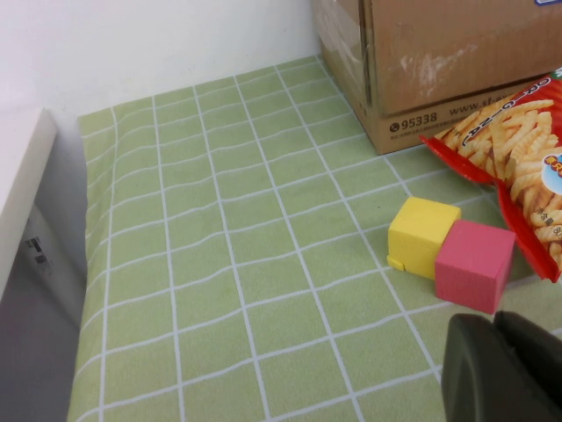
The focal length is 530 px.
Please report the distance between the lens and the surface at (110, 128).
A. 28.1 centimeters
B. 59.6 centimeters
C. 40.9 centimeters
B.
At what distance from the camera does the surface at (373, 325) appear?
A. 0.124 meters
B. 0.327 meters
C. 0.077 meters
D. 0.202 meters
B.
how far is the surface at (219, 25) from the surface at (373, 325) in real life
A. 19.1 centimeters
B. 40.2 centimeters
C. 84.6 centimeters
B.
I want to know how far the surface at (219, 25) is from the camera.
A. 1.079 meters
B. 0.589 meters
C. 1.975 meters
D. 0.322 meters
B.
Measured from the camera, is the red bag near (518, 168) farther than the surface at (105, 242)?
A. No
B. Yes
A.
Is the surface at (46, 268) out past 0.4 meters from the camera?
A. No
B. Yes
B.
